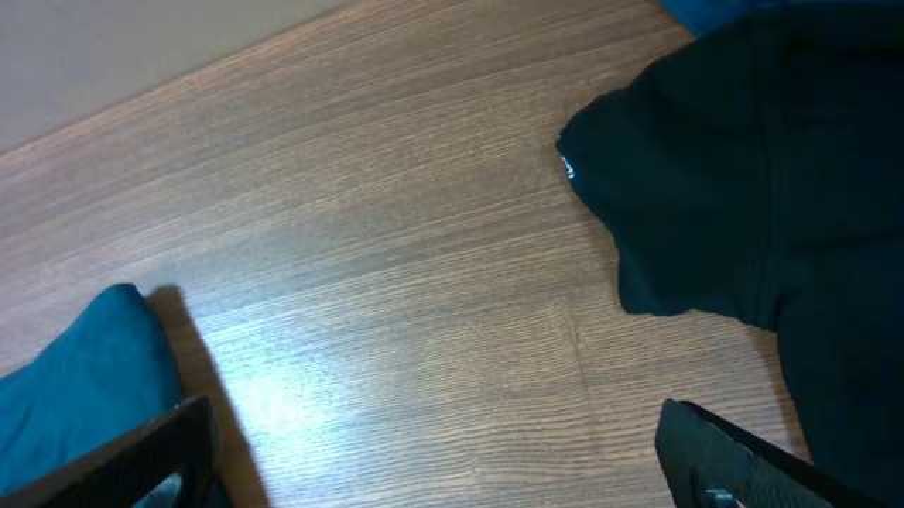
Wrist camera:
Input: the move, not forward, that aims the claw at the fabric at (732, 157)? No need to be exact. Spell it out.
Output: sixteen centimetres right and one centimetre up
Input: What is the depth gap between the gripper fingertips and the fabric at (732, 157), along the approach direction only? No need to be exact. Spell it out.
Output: nineteen centimetres
